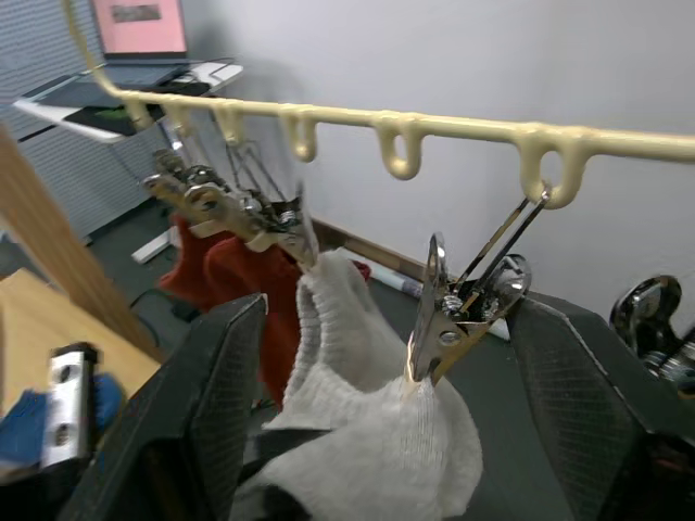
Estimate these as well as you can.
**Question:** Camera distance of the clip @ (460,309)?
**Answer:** Depth: 0.102 m.

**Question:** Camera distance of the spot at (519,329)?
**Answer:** Depth: 0.096 m.

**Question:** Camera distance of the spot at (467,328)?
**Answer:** Depth: 0.103 m.

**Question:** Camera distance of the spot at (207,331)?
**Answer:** Depth: 0.080 m.

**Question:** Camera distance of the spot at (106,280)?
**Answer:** Depth: 0.516 m.

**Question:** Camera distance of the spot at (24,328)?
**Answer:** Depth: 0.469 m.

